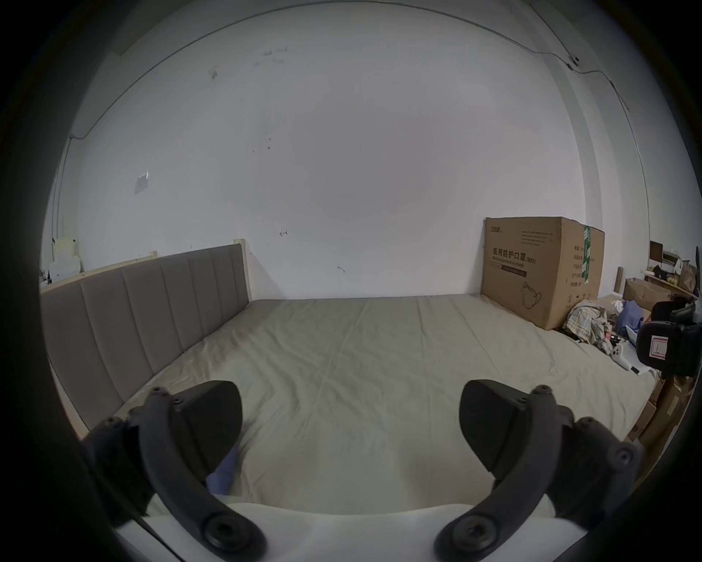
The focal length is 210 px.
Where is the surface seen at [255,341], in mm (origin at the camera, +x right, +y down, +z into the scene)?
(-362, 223, 707)

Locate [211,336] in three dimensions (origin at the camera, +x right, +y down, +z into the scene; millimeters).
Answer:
(-586, 228, 726)

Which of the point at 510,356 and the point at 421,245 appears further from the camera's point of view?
the point at 421,245

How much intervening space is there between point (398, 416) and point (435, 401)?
0.100 m

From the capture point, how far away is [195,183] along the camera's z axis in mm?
1065

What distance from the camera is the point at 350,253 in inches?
46.86

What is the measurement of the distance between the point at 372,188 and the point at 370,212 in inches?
5.49

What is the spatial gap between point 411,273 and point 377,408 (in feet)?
3.025

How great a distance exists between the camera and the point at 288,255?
1192mm

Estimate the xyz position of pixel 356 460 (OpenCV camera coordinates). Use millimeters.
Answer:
(9, 319, 281)

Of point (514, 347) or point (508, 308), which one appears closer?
point (514, 347)

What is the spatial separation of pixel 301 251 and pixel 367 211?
1.464 feet

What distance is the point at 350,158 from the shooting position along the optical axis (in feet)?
3.458

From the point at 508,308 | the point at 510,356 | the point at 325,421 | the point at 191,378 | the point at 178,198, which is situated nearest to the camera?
the point at 325,421

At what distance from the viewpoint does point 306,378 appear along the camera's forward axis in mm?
519

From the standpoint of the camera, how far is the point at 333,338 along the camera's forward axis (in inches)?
29.30

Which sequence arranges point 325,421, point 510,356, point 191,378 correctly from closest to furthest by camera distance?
point 325,421, point 191,378, point 510,356

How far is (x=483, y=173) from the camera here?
104.0cm

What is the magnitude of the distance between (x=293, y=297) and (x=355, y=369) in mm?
798

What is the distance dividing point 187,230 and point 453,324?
1719 millimetres

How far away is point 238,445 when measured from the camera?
0.284 metres

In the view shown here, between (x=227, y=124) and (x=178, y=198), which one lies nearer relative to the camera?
(x=227, y=124)

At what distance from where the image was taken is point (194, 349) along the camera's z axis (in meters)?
0.609
